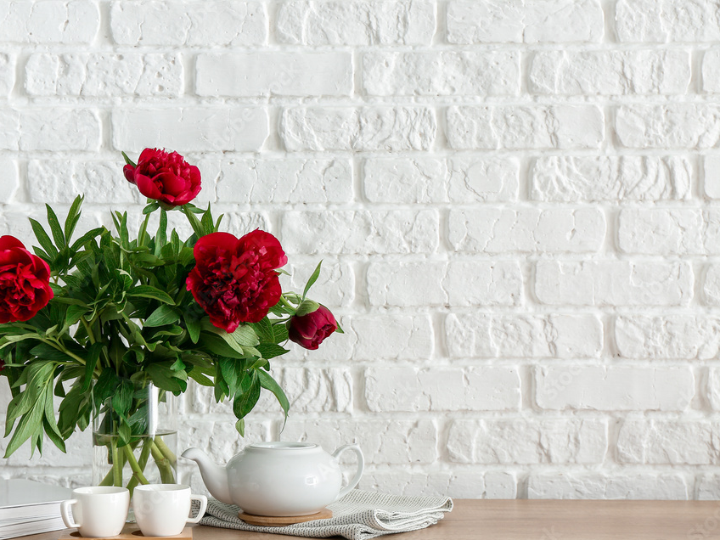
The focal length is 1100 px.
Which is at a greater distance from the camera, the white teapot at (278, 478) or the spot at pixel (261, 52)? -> spot at pixel (261, 52)
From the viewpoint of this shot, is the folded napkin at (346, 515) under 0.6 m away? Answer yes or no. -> no
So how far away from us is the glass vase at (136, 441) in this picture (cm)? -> 137.5
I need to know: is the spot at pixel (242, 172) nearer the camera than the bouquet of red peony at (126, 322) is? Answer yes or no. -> no
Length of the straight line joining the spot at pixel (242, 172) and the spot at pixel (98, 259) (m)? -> 0.348
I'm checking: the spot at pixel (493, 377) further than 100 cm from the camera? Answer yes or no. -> yes
